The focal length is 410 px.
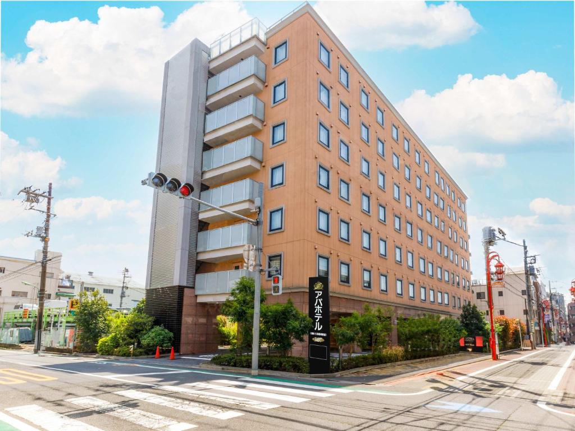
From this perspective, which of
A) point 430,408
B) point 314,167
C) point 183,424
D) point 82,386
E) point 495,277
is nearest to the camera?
point 183,424

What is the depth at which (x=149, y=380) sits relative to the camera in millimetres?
15414

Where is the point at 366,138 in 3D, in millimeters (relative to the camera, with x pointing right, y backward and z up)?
(6898, -35969, 6751)

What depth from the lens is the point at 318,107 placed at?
94.1ft

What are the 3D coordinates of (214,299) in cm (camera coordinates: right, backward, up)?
(-511, -2889, -593)

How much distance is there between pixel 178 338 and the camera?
28500mm

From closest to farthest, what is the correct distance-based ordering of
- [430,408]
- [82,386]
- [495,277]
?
1. [430,408]
2. [82,386]
3. [495,277]

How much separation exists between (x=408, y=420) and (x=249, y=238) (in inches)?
736

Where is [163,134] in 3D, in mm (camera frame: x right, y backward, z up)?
(-10252, -34062, 6672)

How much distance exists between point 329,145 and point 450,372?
16.5 metres

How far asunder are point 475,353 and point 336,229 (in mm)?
19939

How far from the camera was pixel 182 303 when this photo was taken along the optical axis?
96.4ft

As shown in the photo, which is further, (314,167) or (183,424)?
(314,167)

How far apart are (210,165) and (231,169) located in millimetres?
2460

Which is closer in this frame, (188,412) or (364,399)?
(188,412)

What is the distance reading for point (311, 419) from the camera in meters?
9.29

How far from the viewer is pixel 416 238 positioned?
1743 inches

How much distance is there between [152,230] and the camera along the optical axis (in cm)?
3306

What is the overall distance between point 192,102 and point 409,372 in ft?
81.1

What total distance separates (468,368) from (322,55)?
23113 millimetres

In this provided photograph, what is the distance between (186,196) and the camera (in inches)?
518

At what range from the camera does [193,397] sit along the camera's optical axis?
38.3 ft
